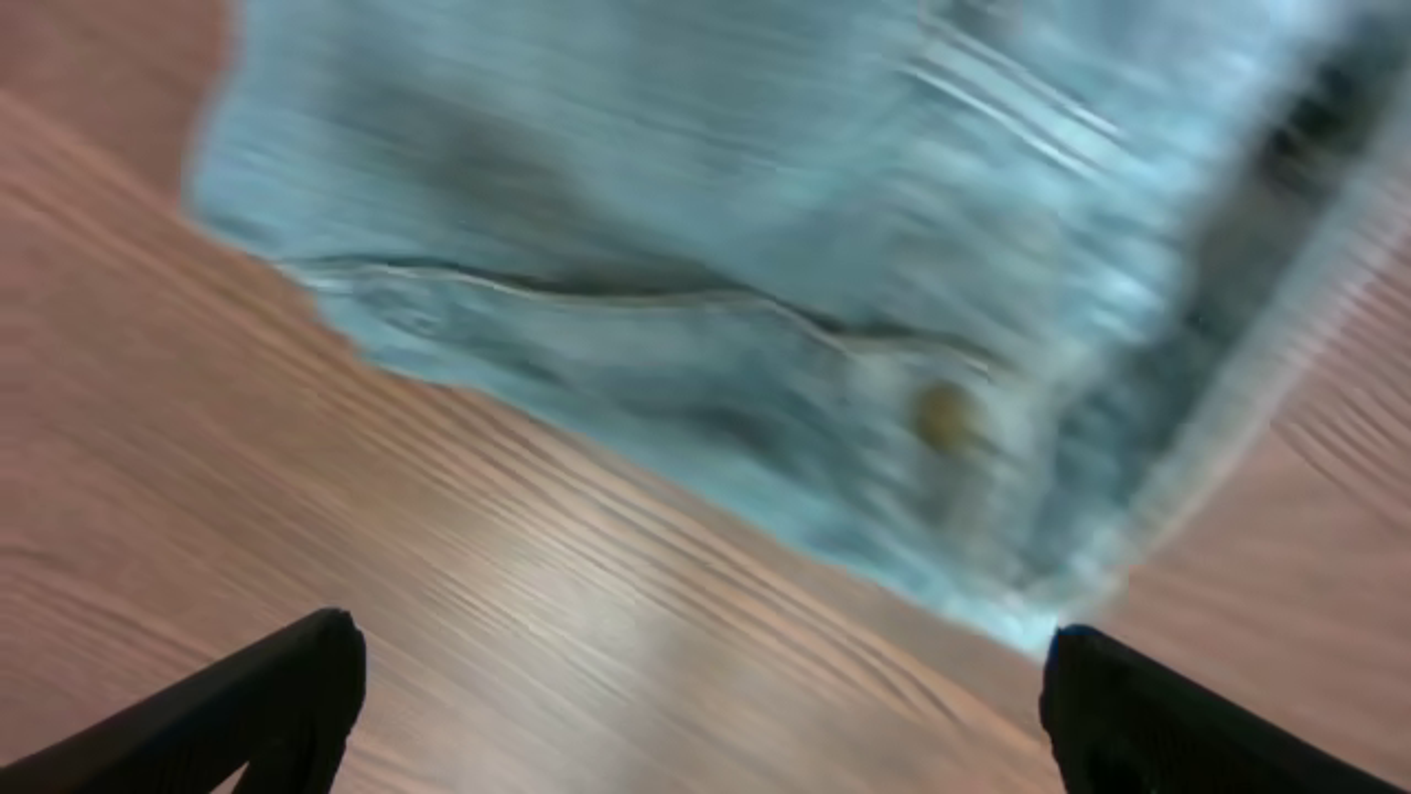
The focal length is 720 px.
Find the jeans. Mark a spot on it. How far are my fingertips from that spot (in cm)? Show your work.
Where the fingertips would meet: pixel (700, 652), depth ~ 9.5 cm
Jeans: pixel (770, 263), depth ~ 21.0 cm
Ahead = object depth - fingertip depth = 21.0 - 9.5 = 11.5 cm
Right of the fingertips ~ 1.9 cm
Down from the fingertips ~ -7.3 cm
Distance = sqrt(ahead**2 + right**2 + down**2) = sqrt(11.5**2 + 1.9**2 + (-7.3)**2) = 13.8 cm
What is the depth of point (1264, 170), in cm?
18.7
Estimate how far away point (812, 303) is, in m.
0.212
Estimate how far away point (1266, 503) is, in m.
0.214
